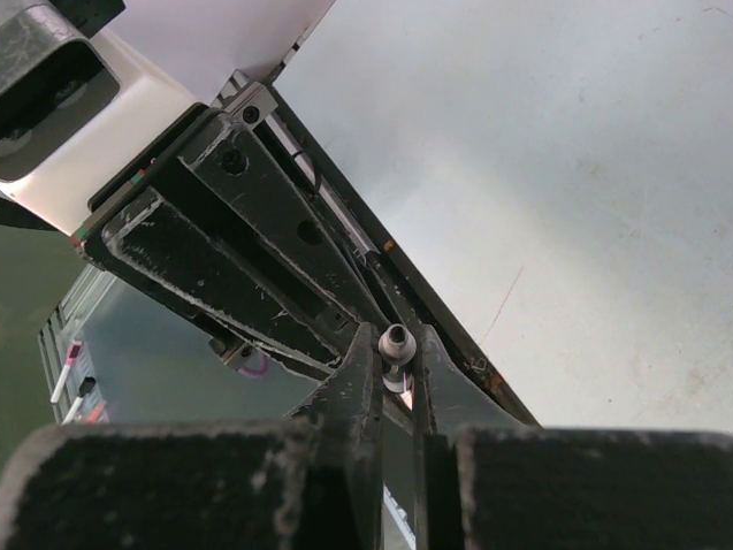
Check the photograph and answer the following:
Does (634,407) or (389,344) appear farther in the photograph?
(634,407)

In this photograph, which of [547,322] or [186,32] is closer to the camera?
[547,322]

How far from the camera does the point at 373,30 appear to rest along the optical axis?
0.556 meters

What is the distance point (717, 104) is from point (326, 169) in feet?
1.223

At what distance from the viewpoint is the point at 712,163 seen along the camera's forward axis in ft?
1.091

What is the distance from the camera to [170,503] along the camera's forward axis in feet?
0.108

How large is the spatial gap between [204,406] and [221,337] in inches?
17.09

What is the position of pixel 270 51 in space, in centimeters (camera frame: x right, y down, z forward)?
(-13.2, -31.1, 69.8)

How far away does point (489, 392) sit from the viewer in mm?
408

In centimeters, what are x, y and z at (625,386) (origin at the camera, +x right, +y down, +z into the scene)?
(18.6, 8.0, 34.2)

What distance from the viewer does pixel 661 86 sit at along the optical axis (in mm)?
362

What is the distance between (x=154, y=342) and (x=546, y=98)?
1.866 feet

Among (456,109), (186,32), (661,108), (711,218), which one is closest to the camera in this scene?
(711,218)

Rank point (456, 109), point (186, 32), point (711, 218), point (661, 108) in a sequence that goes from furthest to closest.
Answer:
1. point (186, 32)
2. point (456, 109)
3. point (661, 108)
4. point (711, 218)

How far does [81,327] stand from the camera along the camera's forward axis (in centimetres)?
80.8

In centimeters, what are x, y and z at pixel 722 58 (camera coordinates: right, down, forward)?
(26.0, -15.9, 34.0)

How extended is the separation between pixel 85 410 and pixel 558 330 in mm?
687

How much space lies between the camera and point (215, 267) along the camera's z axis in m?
0.158

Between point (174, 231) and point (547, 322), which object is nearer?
point (174, 231)

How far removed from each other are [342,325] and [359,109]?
0.423 m

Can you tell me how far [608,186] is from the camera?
1.224ft

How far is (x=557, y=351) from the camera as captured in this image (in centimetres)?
37.5

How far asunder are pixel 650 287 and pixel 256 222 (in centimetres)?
30.4
